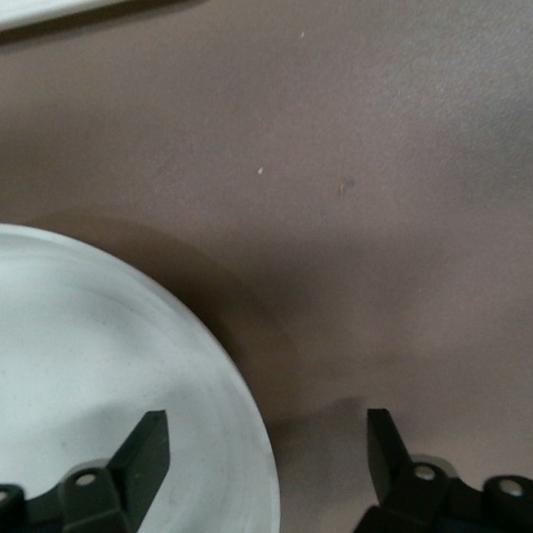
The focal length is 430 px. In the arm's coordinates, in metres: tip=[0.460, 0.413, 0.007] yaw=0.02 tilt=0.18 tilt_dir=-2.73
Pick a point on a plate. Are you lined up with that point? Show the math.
Plate: pixel (70, 356)
Spot straight below the gripper: (267, 424)
Gap right in the picture ≈ -0.083 m
Gap up in the picture ≈ 0.022 m
Picture right, in the arm's axes = (cos(yaw), sin(yaw)) = (cos(0.02), sin(0.02)) = (1.000, 0.020)
Picture up, in the arm's axes = (-sin(yaw), cos(yaw)) = (-0.020, 1.000)
Move = gap right × picture right + gap up × picture up = -0.083 × (1.000, 0.020) + 0.022 × (-0.020, 1.000) = (-0.083, 0.020) m
Target = tip + move = (0.460, 0.413) + (-0.083, 0.020) = (0.377, 0.433) m
Length of the move = √((-0.083)² + 0.020²) = 0.085 m
Lined up (within 0.02 m)? 0.085 ≥ 0.02, so no
